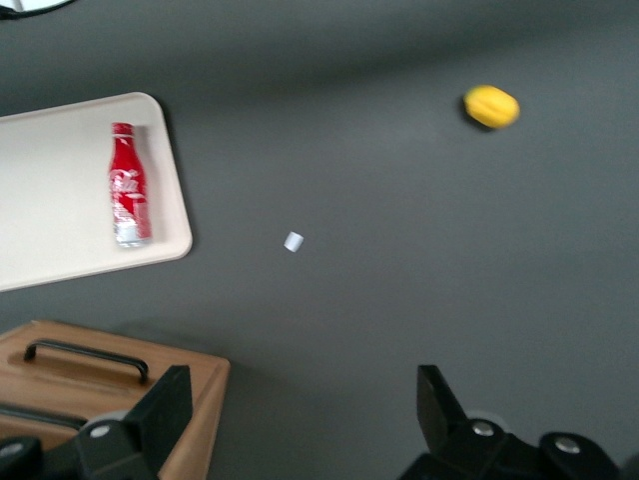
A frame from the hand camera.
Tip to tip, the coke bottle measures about nineteen centimetres.
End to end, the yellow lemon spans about nine centimetres.
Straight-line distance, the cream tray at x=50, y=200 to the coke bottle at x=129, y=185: fifteen centimetres.
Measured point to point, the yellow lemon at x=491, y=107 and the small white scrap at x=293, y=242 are thirty-eight centimetres apart.
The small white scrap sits sixty-five centimetres from the camera.
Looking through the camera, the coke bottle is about fifty-nine centimetres away.
